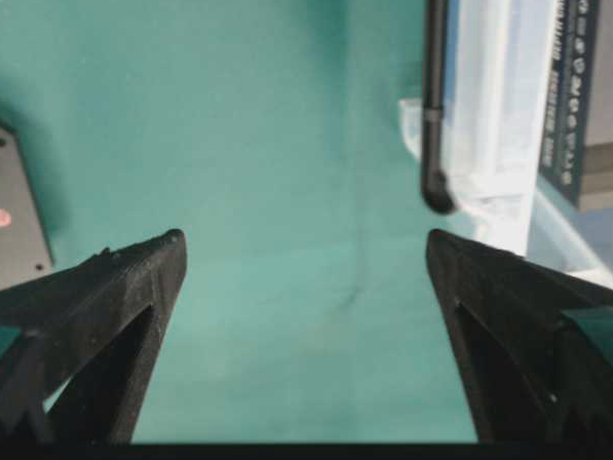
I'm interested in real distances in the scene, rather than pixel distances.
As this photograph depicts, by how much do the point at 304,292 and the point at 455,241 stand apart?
11.62 inches

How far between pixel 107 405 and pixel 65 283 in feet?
0.087

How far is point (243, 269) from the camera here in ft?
1.385

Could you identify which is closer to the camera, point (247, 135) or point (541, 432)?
point (541, 432)

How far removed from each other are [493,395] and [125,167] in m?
0.294

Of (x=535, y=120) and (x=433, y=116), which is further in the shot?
(x=433, y=116)

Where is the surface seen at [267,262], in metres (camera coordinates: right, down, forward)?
(-0.025, 0.021, 0.421)

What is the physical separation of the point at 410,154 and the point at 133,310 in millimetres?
285

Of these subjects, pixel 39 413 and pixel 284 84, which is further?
pixel 284 84

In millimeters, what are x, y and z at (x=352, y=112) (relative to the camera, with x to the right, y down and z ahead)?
(26, -67, 374)

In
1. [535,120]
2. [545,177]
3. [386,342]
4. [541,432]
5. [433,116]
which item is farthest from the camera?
[386,342]

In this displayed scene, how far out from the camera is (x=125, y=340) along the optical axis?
13.9 centimetres

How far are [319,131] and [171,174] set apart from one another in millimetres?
90

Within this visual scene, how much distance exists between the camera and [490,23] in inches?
7.74

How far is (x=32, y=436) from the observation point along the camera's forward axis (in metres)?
0.092

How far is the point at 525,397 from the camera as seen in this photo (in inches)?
5.02

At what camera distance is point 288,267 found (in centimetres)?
42.5

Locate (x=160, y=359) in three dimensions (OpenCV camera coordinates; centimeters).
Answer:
(-10.1, 9.0, 45.4)

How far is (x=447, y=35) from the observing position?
261 millimetres

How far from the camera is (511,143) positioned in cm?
21.6

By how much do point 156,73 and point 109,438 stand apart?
26.3 centimetres

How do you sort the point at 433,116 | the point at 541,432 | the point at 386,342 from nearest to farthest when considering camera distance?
the point at 541,432 → the point at 433,116 → the point at 386,342

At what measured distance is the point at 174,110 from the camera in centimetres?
36.2
